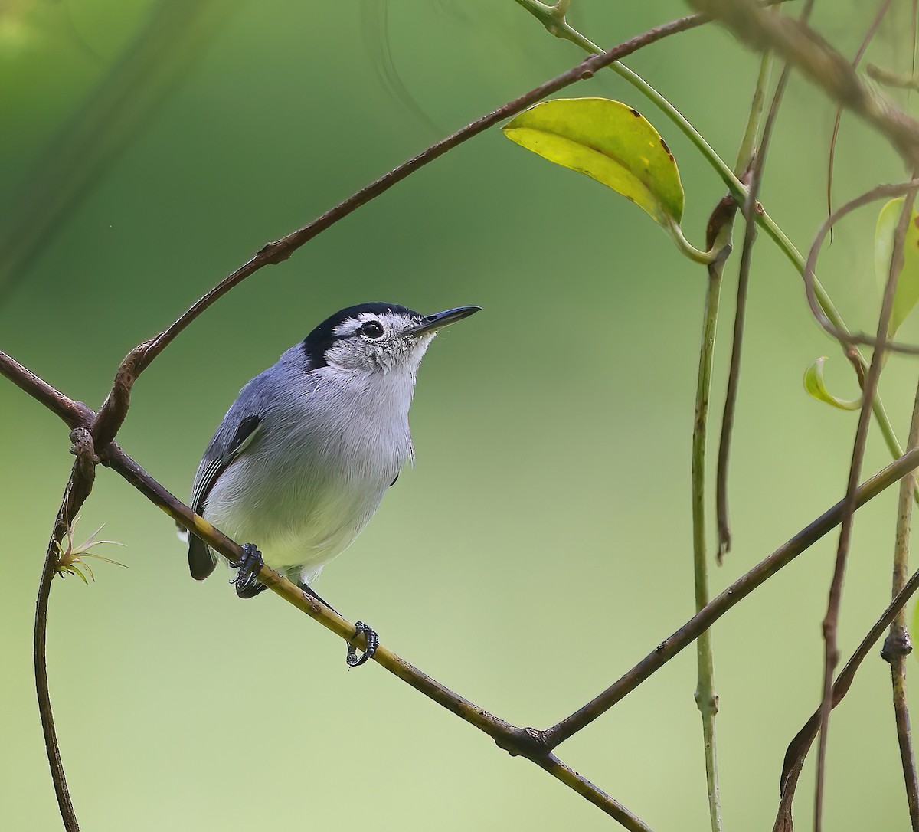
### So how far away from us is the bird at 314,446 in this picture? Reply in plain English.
The estimated depth of the bird at 314,446 from the camera is 226 millimeters.

